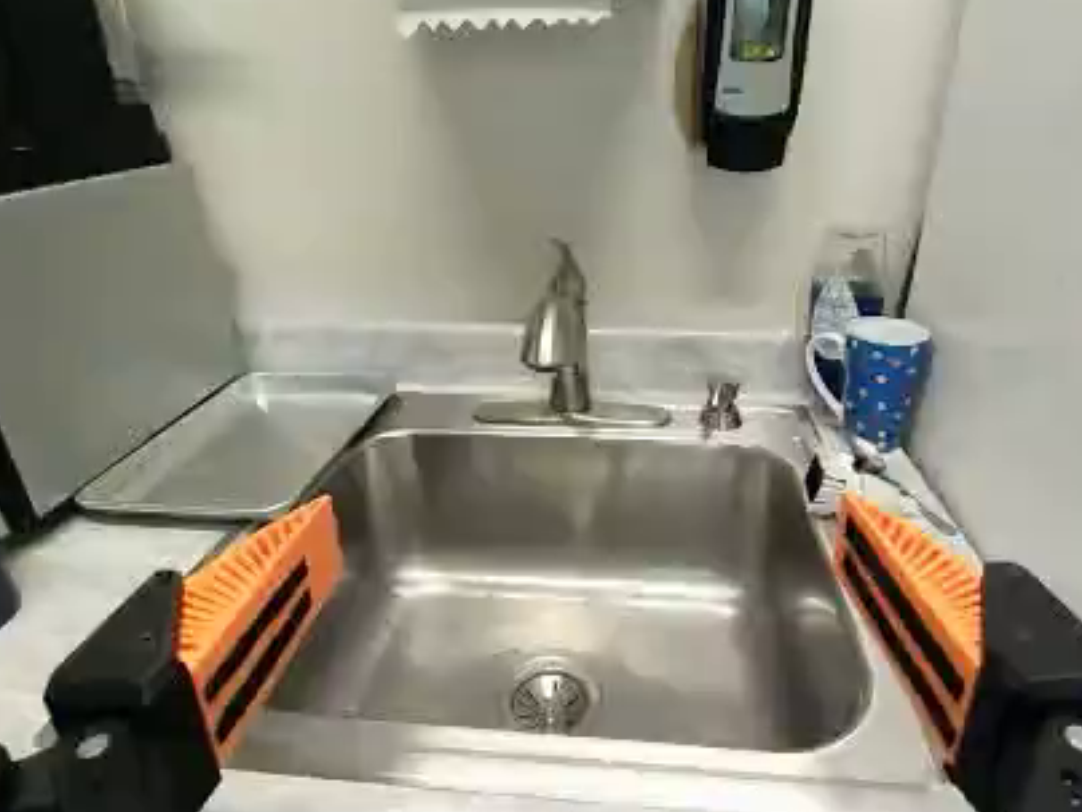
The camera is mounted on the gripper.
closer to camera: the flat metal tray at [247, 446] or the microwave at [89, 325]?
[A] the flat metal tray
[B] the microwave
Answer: [B]
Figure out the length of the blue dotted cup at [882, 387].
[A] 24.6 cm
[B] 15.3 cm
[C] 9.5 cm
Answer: [B]
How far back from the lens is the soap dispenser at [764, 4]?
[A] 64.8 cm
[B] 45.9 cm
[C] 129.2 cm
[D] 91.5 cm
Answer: [A]
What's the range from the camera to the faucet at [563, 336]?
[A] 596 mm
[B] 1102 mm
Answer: [A]
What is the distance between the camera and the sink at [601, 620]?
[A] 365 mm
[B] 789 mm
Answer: [B]
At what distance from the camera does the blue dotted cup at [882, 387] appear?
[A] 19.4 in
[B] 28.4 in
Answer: [B]
